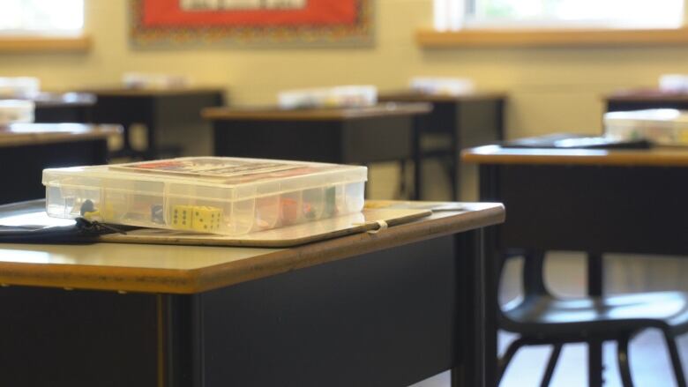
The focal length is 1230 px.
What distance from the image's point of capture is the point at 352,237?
4.23ft

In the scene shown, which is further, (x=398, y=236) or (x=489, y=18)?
(x=489, y=18)

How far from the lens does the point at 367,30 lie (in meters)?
6.29

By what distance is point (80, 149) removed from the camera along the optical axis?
10.6 ft

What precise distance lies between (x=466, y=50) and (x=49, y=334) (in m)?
5.03

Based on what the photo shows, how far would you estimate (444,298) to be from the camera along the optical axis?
157 cm

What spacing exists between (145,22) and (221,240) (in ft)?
18.9

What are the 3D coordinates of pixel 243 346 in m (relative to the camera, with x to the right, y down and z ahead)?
(-0.10, 0.15, 1.20)

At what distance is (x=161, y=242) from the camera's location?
49.2 inches

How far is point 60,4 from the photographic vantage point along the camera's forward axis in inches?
282

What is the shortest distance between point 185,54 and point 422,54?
1418 millimetres

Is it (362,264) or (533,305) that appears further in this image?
(533,305)

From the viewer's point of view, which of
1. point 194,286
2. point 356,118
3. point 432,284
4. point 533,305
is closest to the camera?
point 194,286

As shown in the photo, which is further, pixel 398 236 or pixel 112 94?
pixel 112 94

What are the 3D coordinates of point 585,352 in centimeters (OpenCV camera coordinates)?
(72, 47, 365)

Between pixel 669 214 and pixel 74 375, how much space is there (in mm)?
1458

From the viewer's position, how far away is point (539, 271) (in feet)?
8.40

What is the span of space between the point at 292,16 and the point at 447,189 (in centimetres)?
127

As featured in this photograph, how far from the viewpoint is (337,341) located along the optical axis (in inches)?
53.8

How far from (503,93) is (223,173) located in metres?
4.66

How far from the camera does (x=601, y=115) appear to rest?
18.8ft

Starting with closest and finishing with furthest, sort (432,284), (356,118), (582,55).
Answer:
1. (432,284)
2. (356,118)
3. (582,55)

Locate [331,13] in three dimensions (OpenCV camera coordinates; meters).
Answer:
(-0.07, -0.93, 6.36)
